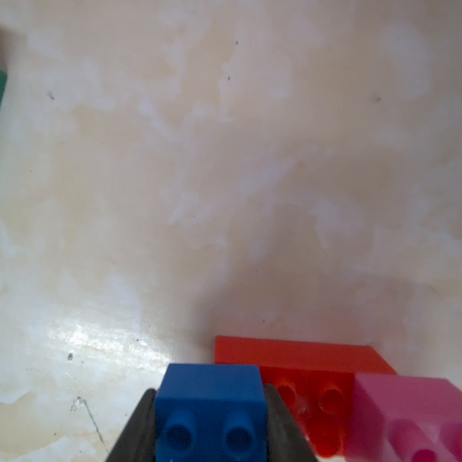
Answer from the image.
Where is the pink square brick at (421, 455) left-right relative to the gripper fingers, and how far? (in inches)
right by 2 inches
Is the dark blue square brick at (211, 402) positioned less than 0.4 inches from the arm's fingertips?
no
